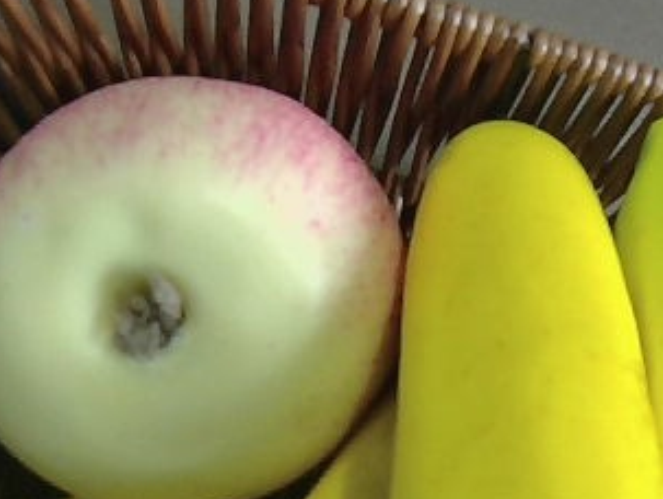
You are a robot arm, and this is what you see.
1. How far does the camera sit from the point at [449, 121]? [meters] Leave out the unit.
0.211
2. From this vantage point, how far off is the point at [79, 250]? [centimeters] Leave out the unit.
15.8
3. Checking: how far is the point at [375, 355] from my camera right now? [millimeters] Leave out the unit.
169
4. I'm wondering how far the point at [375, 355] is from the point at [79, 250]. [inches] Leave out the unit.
2.0
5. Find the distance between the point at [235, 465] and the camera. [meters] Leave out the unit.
0.164
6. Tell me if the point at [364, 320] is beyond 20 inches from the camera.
no
